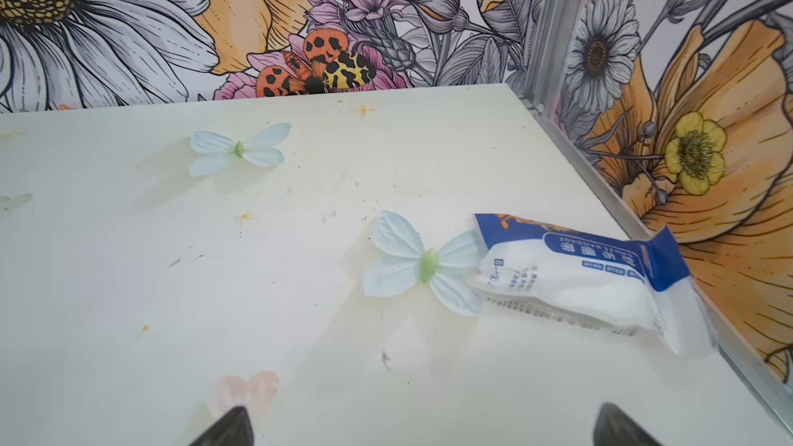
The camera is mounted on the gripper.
(1) How far the fingers are from the blue-and-white gauze packet at (x=589, y=274)?
(A) 3 centimeters (B) 7 centimeters (C) 1 centimeter (D) 15 centimeters
Solution: (D)
